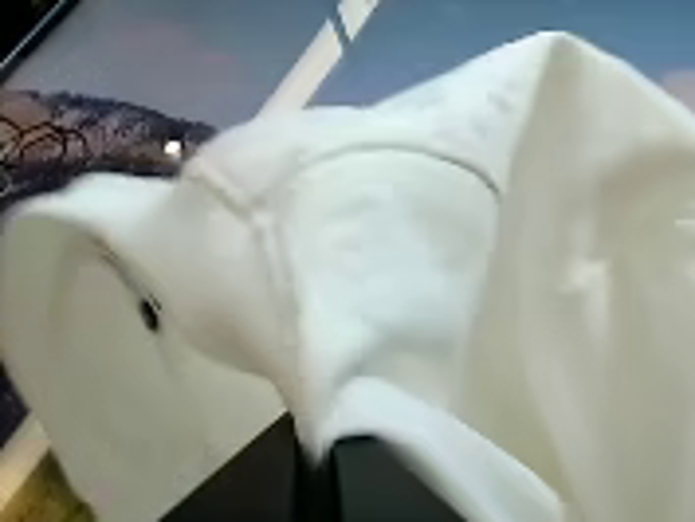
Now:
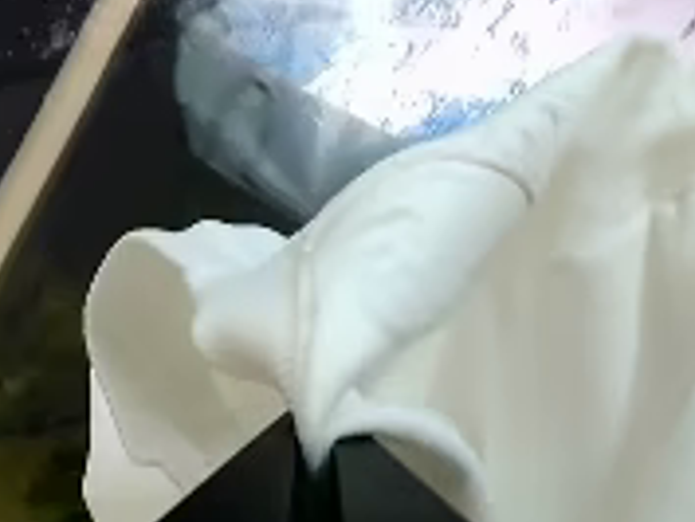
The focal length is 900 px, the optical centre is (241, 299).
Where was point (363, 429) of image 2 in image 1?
moved
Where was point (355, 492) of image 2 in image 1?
on the gripper
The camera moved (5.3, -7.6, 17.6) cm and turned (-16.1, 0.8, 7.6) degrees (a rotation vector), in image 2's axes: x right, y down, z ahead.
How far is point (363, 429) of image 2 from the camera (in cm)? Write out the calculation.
Same point in image 1: it moved, so can't triangulate
Depth by eye ≈ 14.5 cm
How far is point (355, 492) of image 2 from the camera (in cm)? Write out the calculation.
Same point in image 1: it moves with the camera, so can't triangulate
Depth by eye ≈ 12.9 cm
